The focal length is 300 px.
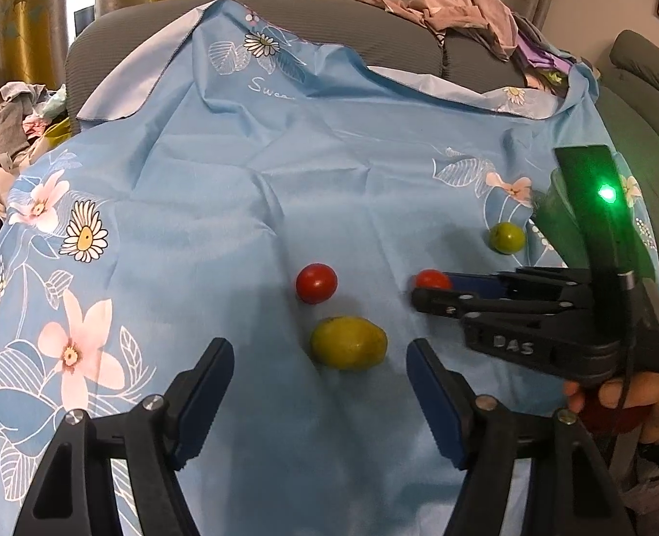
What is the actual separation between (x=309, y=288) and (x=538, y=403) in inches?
7.66

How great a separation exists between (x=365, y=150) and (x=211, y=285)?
9.11 inches

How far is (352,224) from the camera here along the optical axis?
265mm

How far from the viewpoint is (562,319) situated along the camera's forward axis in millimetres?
104

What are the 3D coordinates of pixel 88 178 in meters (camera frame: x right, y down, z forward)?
(-0.249, -0.092, 0.223)

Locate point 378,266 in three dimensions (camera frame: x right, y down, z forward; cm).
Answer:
(4.0, -0.1, 24.1)

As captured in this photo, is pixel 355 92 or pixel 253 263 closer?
pixel 253 263

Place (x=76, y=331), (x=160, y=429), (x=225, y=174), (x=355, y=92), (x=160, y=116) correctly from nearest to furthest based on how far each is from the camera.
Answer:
(x=160, y=429)
(x=76, y=331)
(x=225, y=174)
(x=160, y=116)
(x=355, y=92)

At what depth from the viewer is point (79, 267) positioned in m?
0.176

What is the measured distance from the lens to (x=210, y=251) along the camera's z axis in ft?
0.654

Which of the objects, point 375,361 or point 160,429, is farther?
point 375,361

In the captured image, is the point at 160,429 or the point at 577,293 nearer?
the point at 160,429

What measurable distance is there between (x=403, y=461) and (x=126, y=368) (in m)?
0.181

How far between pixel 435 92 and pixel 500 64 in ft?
0.819

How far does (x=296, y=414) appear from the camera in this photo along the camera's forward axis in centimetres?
14.8

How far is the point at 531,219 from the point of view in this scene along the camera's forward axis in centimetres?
27.4

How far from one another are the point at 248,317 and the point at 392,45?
22.31 inches

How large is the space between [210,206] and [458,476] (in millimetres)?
258

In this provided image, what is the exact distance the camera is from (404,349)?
19.7 centimetres

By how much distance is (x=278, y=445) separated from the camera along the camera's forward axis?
14.0 cm

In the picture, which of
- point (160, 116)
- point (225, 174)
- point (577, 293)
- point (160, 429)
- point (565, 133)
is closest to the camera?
point (160, 429)

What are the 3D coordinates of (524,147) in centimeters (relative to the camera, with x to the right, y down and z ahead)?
(38.9, -23.8, 46.5)

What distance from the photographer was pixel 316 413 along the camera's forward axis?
15.0cm
